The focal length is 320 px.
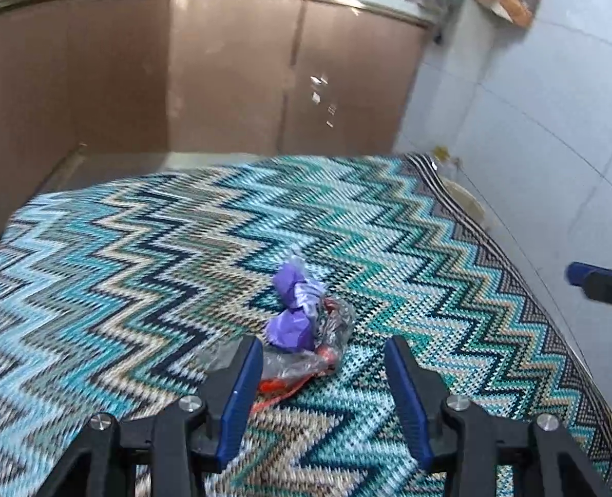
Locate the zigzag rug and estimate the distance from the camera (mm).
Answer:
(432, 243), 349 mm

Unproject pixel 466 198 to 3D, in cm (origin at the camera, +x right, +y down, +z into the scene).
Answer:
(50.9, -16.4, 90.2)

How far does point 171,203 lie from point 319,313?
0.209m

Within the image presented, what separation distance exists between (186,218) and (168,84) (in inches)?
37.57

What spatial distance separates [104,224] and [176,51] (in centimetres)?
93.4

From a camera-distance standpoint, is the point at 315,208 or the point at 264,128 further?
the point at 264,128

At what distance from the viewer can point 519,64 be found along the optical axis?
644 millimetres

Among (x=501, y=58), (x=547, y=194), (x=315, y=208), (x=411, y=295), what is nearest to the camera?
(x=411, y=295)

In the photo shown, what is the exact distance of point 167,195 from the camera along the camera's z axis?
0.332 meters

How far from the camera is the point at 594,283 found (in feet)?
0.450

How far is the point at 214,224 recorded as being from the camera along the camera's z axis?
12.26 inches

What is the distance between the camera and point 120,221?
29.0 cm

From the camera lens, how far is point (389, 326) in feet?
0.836

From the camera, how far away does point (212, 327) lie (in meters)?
0.228

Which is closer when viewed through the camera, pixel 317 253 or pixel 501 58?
pixel 317 253

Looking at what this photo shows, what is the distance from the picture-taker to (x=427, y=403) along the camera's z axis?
7.5 cm

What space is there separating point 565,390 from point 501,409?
0.099 m

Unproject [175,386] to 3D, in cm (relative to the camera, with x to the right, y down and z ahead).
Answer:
(-9.0, 9.3, 18.7)
